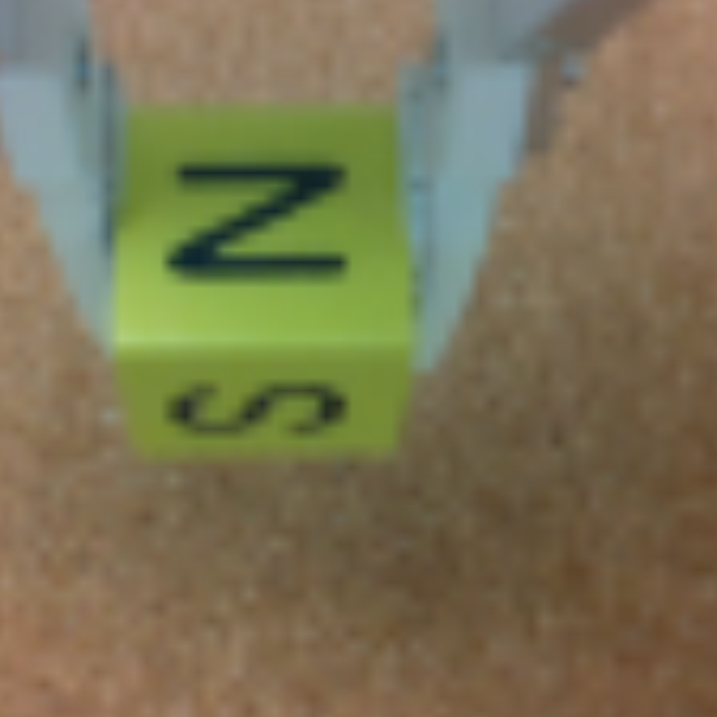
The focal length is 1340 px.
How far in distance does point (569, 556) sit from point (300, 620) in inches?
2.36

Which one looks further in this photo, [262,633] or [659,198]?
[659,198]

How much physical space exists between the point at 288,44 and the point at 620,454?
14.3 centimetres

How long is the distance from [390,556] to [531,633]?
33mm

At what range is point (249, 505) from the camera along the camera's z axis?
0.297 meters

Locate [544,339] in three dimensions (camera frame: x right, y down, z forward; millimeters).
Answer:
(44, -5, 322)

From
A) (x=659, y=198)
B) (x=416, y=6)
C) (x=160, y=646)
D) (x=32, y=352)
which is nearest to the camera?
(x=160, y=646)

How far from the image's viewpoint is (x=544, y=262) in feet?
1.090

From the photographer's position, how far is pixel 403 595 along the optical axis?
289 mm

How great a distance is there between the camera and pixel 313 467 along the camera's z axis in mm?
303

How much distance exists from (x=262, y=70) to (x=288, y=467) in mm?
116

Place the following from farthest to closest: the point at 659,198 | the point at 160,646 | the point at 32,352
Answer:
the point at 659,198, the point at 32,352, the point at 160,646

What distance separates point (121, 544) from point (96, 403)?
0.114ft

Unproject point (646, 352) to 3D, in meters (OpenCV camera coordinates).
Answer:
(0.068, -0.002, 0.322)

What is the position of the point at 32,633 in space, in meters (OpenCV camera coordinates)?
(-0.068, 0.057, 0.281)

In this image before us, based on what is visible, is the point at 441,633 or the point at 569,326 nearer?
the point at 441,633

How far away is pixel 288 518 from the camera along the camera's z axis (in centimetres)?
29.6

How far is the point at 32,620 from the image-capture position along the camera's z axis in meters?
0.282

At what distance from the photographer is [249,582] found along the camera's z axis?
289 millimetres

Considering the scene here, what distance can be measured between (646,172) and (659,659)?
0.413ft

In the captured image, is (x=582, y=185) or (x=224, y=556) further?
(x=582, y=185)

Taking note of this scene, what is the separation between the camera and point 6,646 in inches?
10.99

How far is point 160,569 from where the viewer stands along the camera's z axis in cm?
28.9
